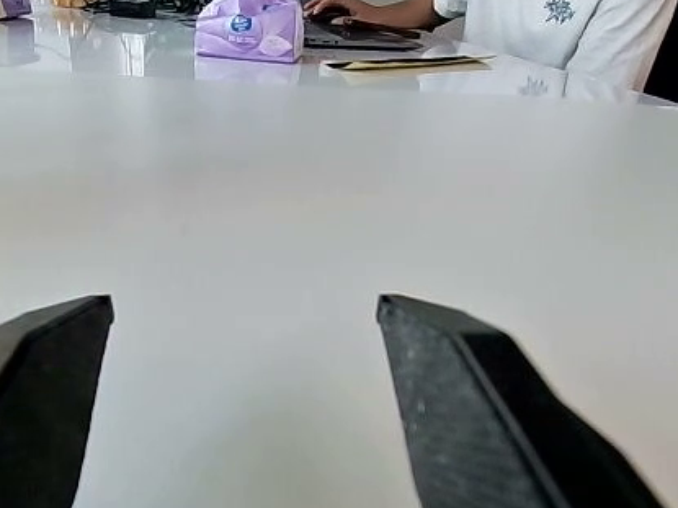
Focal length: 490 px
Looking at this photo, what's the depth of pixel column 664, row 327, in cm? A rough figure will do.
Around 21 cm
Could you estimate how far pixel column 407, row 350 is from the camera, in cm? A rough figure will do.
Around 9 cm
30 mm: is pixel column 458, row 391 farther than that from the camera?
Yes
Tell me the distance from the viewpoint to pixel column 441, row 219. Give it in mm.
Around 266 mm
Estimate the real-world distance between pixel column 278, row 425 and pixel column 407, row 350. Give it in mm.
Around 55 mm
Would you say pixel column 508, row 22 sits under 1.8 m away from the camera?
Yes
